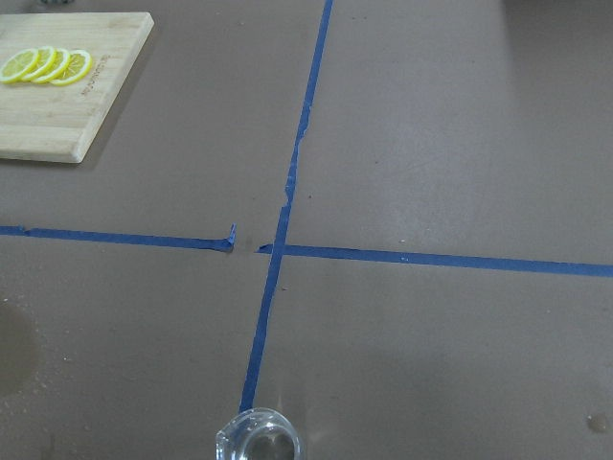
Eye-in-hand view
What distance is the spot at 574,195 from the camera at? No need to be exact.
Approximately 15 in.
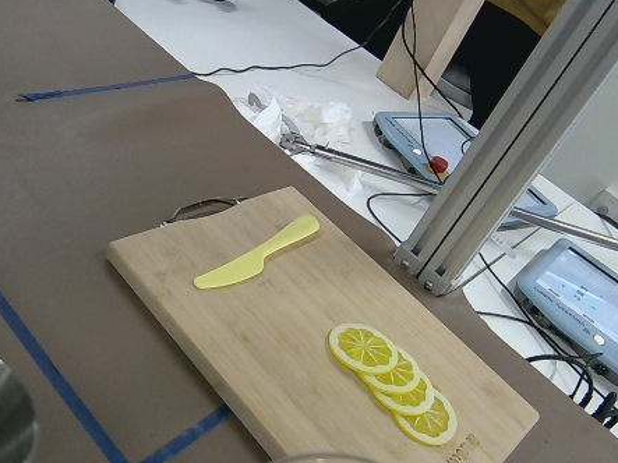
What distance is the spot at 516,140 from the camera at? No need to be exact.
Approximately 23 in.
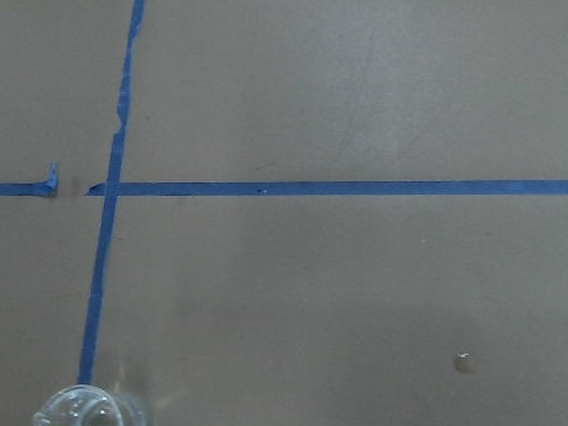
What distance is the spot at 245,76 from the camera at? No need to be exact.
Approximately 17 in.
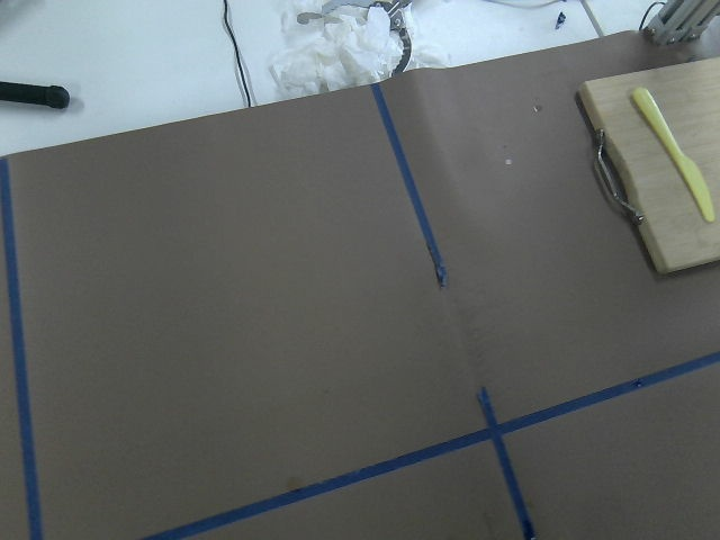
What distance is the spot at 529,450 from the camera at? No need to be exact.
Approximately 19 in.
